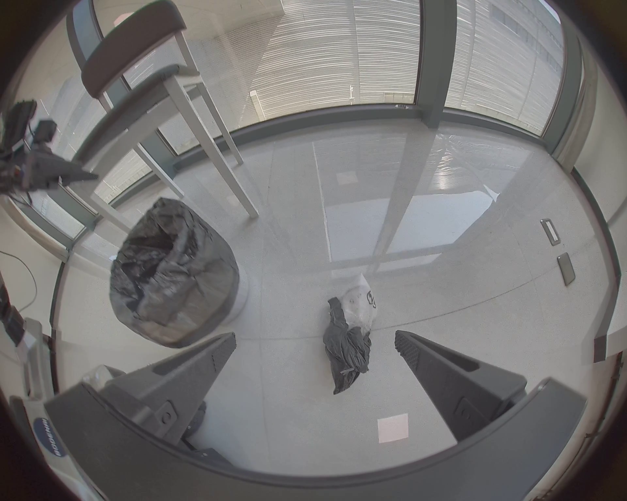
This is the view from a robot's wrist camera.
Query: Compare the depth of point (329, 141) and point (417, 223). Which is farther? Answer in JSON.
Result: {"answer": "point (329, 141)"}
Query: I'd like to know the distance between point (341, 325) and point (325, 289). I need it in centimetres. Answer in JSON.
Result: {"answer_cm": 11}
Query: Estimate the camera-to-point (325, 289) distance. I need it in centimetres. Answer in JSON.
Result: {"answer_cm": 38}
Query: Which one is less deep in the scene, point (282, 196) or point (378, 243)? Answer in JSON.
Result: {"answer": "point (378, 243)"}
